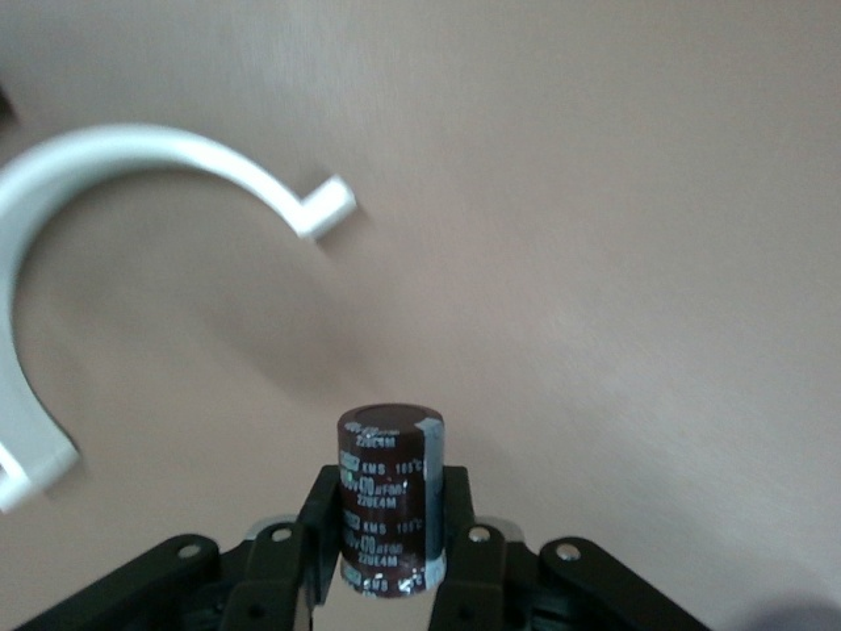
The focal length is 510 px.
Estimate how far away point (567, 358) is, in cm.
22.8
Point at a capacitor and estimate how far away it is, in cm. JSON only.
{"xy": [388, 500], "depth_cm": 13.0}
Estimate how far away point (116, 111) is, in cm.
21.0
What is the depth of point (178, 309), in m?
0.22
